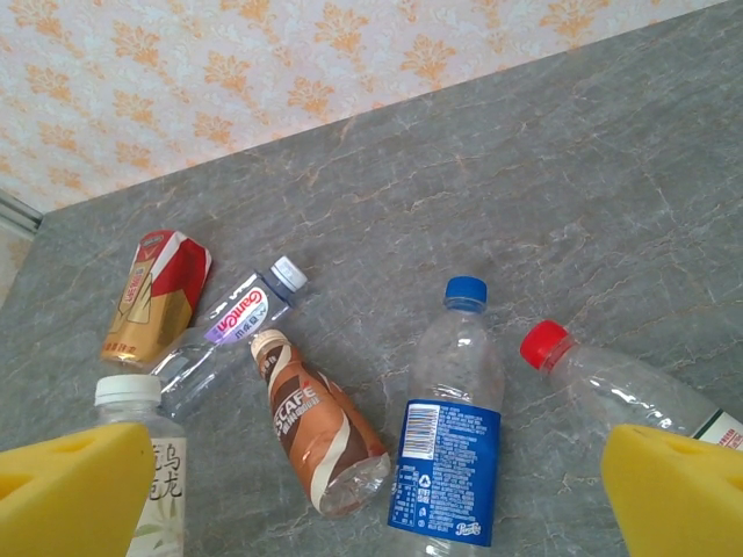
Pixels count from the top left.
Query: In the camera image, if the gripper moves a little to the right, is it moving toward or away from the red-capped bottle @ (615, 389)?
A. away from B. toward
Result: B
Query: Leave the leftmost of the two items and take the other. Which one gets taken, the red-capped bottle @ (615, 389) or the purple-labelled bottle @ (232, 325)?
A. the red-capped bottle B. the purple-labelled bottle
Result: A
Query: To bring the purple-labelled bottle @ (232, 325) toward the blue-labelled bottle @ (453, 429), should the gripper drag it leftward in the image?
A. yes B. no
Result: B
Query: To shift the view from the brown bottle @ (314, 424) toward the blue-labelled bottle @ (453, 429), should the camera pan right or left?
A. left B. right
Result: B
